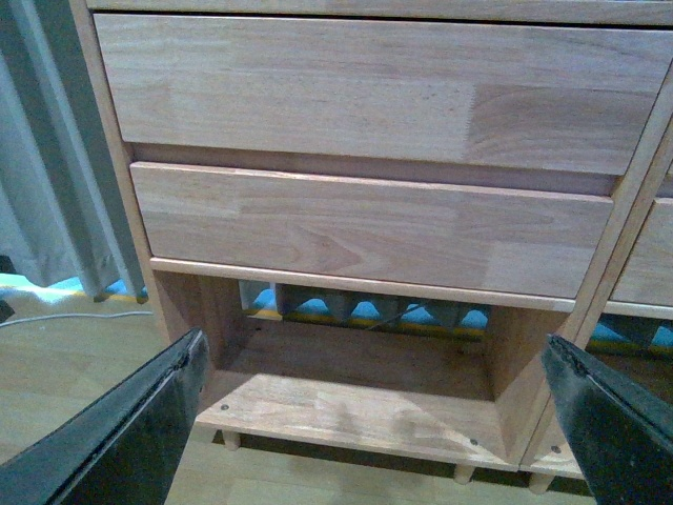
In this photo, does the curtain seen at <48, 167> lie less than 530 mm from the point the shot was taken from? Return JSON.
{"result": false}
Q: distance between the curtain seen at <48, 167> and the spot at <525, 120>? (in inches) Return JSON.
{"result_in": 40.8}
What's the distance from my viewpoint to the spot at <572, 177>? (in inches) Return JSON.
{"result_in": 16.9}
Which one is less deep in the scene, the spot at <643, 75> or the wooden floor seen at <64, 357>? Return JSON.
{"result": "spot at <643, 75>"}
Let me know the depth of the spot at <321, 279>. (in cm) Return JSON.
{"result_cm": 53.1}
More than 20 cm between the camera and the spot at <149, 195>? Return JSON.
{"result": true}
